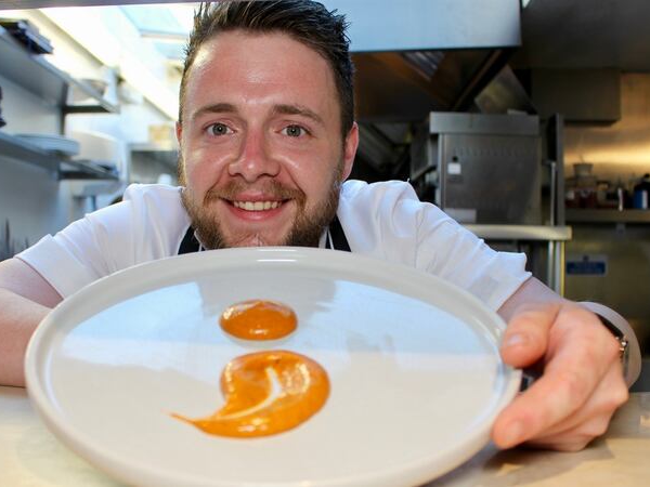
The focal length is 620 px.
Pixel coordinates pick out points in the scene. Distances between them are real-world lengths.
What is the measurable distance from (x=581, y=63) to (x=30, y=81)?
3.47 metres

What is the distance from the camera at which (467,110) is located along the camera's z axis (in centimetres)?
462

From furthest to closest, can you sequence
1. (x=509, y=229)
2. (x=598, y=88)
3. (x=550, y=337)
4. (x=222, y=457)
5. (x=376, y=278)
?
(x=598, y=88) → (x=509, y=229) → (x=376, y=278) → (x=550, y=337) → (x=222, y=457)

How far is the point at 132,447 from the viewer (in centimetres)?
43

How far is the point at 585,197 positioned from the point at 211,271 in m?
3.98

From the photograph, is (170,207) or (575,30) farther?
(575,30)

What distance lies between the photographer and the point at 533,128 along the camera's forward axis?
363cm

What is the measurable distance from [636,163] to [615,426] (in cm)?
431

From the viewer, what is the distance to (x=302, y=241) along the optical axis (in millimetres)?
1368

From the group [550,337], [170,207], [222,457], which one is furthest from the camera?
[170,207]

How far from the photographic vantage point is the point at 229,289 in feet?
2.26

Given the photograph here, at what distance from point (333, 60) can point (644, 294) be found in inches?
147

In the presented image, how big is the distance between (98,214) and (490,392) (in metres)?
1.17

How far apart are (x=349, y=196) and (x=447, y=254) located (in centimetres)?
34

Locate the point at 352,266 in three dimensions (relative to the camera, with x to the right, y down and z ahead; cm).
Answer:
(3, 3, 73)

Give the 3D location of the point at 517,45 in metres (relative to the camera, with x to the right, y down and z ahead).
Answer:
(1.06, -1.09, 3.47)

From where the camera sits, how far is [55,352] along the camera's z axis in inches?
21.5

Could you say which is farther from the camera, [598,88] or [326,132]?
[598,88]

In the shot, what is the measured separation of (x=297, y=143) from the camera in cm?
132

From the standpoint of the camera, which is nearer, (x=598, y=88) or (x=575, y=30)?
(x=575, y=30)

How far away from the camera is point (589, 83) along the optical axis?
439 centimetres

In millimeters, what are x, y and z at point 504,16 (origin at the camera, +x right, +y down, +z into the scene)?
(986, -1251, 3468)

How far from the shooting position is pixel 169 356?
21.8 inches
